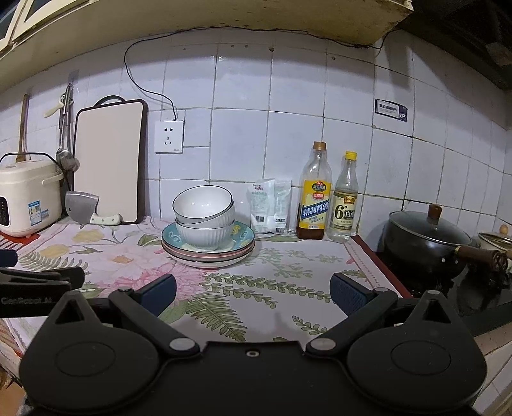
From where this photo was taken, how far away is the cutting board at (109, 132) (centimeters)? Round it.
59 centimeters
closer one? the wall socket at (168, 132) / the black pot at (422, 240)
The black pot
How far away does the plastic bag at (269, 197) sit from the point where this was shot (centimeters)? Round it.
64 centimeters
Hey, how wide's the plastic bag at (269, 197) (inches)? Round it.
4 inches
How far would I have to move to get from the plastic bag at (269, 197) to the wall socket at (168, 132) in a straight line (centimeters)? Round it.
34 centimeters
